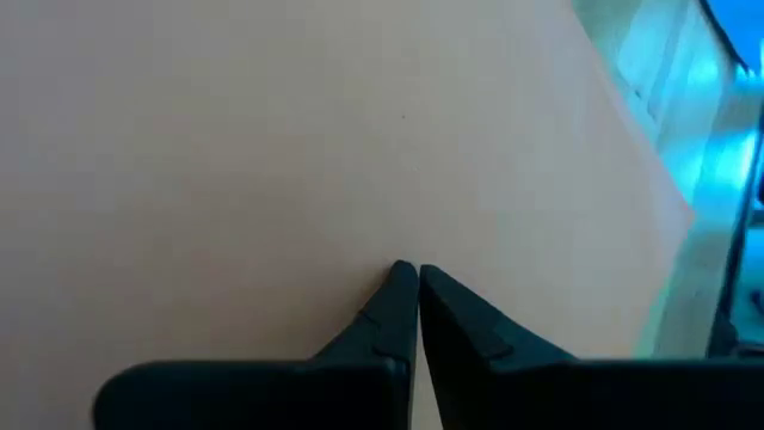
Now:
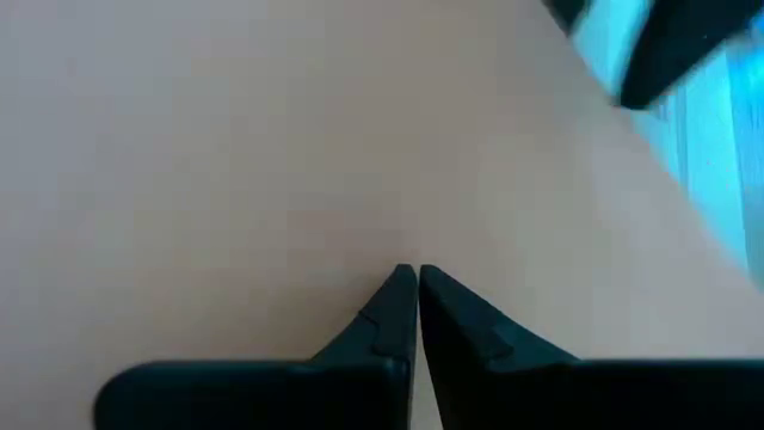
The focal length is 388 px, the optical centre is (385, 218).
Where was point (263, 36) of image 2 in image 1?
out of view
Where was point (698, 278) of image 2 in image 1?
[644, 250]
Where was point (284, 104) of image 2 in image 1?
out of view
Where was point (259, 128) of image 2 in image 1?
out of view
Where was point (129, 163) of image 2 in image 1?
out of view
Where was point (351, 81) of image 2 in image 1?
out of view
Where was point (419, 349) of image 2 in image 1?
on the gripper
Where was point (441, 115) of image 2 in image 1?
out of view
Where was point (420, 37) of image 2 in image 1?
out of view
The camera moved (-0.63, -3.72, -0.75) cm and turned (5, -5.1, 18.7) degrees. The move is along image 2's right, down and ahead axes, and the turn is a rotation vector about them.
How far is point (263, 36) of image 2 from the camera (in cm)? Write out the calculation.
Match in image 1: out of view, so can't triangulate
Depth ≈ 11.2 cm
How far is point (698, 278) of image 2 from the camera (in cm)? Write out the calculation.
Match in image 1: (644, 250)
Lens distortion: small
Corrected for the turn = (644, 250) rotated by (-5, 5.1, -18.7) degrees = (699, 190)
Shift in y = 190 - 278 = -88 px
Pixels from centre = 190 - 218 = -28 px
Depth = (focal length * move down - pixels from centre * move ahead) / shift = (388 * (-3.72) - (-28) * (-0.75)) / (-88) = (-1443.36 - 21) / (-88) = -1464.36 / (-88) = 16.6 cm
